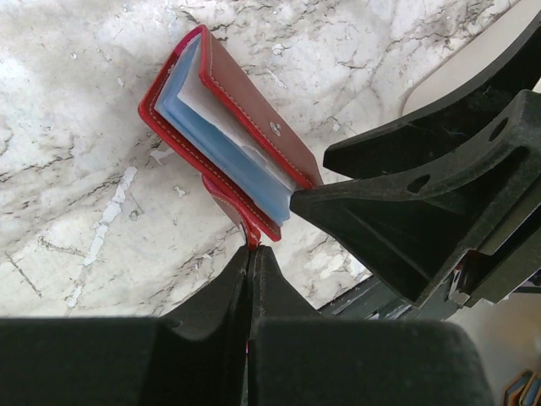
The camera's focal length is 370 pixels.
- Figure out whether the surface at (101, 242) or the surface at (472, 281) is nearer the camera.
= surface at (472, 281)
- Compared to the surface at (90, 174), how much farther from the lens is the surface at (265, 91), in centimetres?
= 4.0
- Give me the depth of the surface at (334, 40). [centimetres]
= 25.3
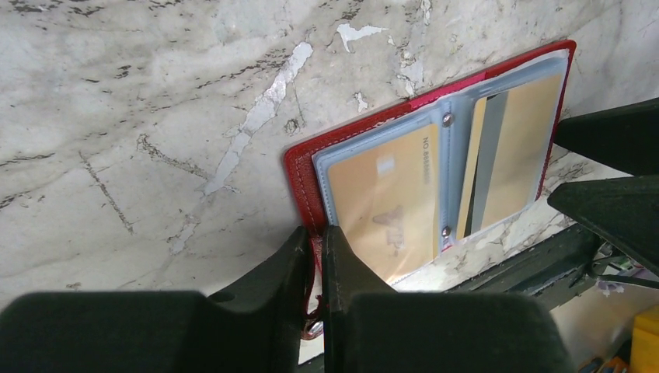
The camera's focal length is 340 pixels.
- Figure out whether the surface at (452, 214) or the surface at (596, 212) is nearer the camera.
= surface at (596, 212)
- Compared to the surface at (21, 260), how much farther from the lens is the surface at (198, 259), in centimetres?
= 2.9
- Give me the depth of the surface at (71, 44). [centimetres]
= 8.6
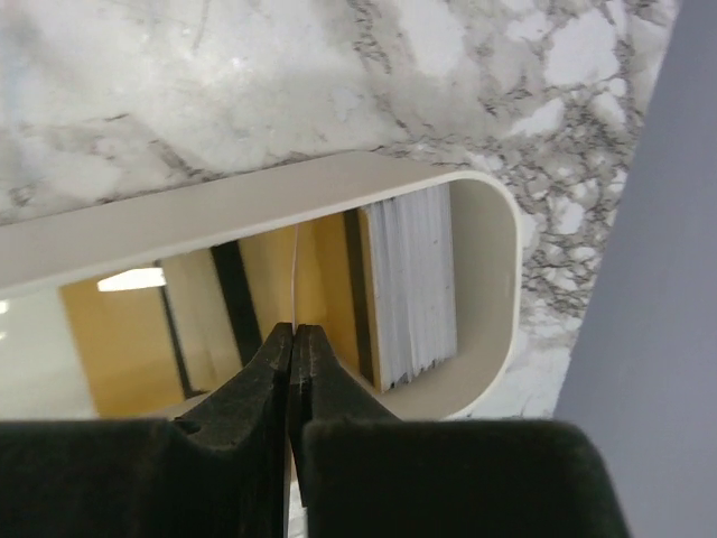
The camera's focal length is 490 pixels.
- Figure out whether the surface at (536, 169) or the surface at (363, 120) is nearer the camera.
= surface at (363, 120)
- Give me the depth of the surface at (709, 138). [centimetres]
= 32.1
